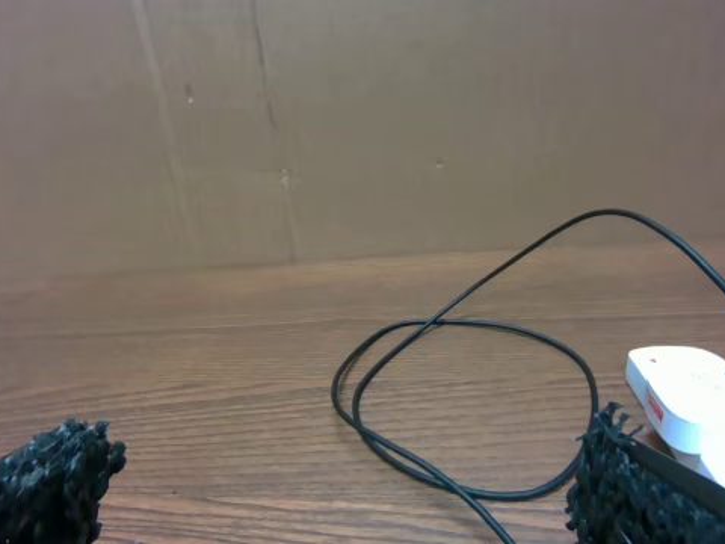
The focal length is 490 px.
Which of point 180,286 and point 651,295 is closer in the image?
point 651,295

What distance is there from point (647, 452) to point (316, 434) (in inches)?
12.21

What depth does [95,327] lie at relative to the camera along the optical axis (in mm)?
559

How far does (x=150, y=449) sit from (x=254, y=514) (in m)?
0.11

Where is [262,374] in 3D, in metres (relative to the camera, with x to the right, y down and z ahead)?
(-0.091, 0.092, 0.440)

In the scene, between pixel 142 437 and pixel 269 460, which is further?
pixel 142 437

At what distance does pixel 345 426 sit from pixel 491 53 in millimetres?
422

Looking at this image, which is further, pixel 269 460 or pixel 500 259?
pixel 500 259

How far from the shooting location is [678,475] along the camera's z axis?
72 mm

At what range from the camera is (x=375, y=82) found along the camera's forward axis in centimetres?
56.1

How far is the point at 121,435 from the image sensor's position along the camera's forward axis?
0.38 m

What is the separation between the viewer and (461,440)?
34.4 cm

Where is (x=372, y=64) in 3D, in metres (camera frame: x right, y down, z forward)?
(0.011, -0.235, 0.553)

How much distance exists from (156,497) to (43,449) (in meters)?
0.29

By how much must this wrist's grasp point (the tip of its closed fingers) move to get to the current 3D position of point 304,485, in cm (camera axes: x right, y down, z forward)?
(-3.5, 10.7, 22.7)

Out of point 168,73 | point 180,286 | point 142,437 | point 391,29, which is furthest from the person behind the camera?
point 180,286

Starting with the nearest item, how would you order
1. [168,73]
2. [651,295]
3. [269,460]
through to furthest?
[269,460] < [651,295] < [168,73]

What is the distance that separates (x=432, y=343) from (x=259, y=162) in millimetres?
324

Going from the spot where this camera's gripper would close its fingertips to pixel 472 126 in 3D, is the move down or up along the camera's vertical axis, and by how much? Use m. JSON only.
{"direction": "up", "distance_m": 0.203}

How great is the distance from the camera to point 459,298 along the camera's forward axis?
515mm

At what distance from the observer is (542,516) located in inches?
11.22

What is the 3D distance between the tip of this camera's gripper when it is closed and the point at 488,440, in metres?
0.28

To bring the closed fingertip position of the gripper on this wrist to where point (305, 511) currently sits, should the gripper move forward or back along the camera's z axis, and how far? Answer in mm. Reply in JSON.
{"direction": "forward", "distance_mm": 209}

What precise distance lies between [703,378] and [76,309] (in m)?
0.65

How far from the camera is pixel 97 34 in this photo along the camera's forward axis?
56.9cm

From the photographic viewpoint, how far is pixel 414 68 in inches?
21.70

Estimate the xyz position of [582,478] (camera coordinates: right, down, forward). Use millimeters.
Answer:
(43, 40, 97)
